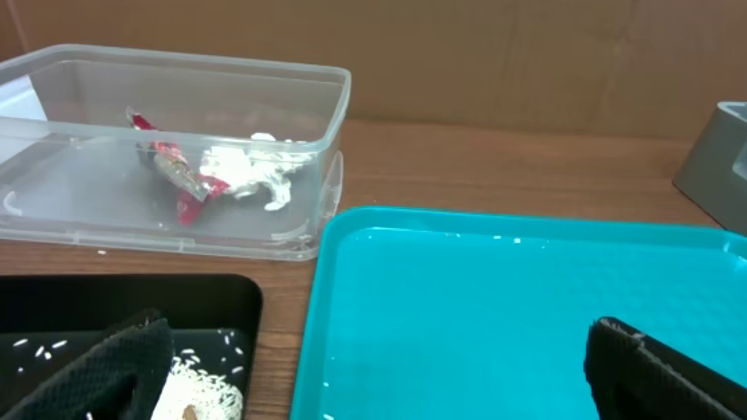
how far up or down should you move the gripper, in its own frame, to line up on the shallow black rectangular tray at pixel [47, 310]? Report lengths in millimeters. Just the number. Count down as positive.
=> 119
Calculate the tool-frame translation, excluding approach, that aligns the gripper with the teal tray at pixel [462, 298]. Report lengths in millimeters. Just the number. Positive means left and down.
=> -62, 154
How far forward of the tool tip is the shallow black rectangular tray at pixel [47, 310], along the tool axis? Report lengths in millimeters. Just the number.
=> 134
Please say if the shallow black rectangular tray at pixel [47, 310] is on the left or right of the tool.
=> left
